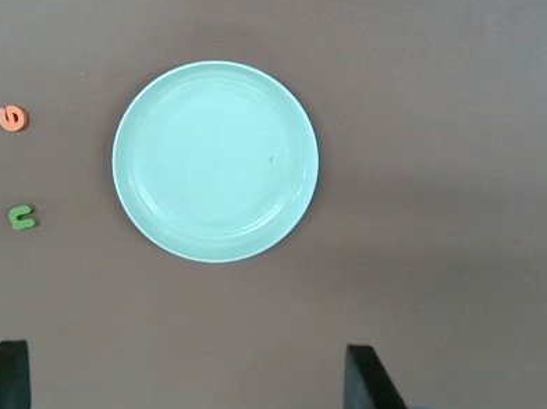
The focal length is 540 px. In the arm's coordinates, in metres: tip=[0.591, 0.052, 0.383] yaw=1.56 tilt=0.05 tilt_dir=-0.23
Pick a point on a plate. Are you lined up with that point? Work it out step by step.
Plate: at (216, 162)
Spot straight below the gripper: (217, 157)
Offset right in the picture: about -0.001 m
Offset up in the picture: about -0.005 m
Picture right, in the arm's axes = (cos(yaw), sin(yaw)) = (cos(1.56), sin(1.56)) = (0.011, 1.000)
Picture up, in the arm's axes = (-sin(yaw), cos(yaw)) = (-1.000, 0.011)
Move = offset right * picture right + offset up * picture up = -0.001 * (0.011, 1.000) + (-0.005) * (-1.000, 0.011) = (0.005, -0.001) m
New position = tip + move = (0.591, 0.052) + (0.005, -0.001) = (0.596, 0.051) m
Length of the move = sqrt(0.005^2 + (-0.001)^2) = 0.005 m
Lined up (within 0.02 m)? 0.005 < 0.02, so yes
